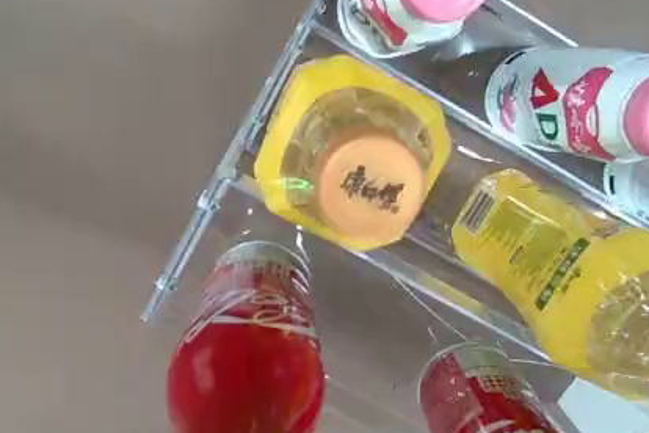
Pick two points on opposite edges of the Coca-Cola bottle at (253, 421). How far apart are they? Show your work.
Actual size: about 4.1 cm
Endpoints: (171, 419), (316, 423)
Apparent size = sqrt((316 - 171)^2 + (423 - 419)^2) = 145 px
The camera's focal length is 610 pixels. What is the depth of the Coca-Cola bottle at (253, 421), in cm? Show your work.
Depth = focal length * actual size / apparent size = 610 * 4.1 / 145 = 17.2 cm
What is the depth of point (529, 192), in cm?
32.3
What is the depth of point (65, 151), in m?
0.47
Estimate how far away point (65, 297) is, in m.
0.51
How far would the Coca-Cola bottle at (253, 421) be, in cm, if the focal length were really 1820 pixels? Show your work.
Depth = focal length * actual size / apparent size = 1820 * 4.1 / 145 = 51.5 cm
